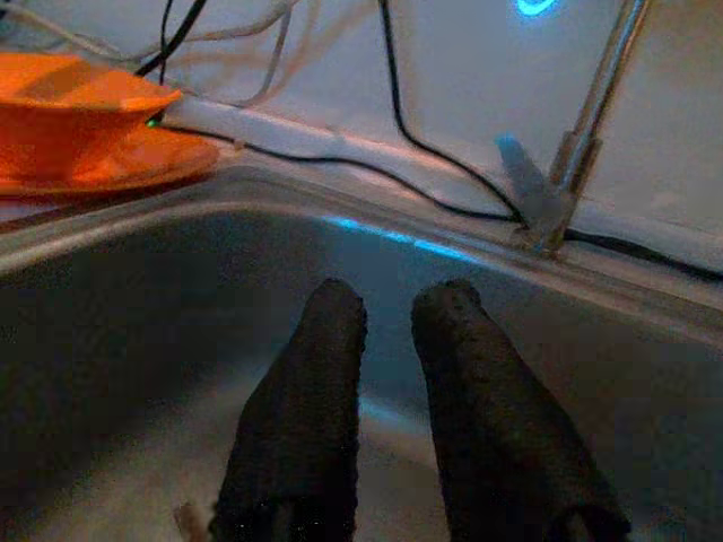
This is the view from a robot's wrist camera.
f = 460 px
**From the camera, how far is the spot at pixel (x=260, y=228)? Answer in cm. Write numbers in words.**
thirty-four centimetres

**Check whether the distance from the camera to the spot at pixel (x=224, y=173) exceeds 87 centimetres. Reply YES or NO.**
NO

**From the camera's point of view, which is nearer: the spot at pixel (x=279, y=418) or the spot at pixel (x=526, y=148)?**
the spot at pixel (x=279, y=418)

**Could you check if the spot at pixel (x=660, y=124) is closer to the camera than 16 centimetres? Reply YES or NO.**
NO

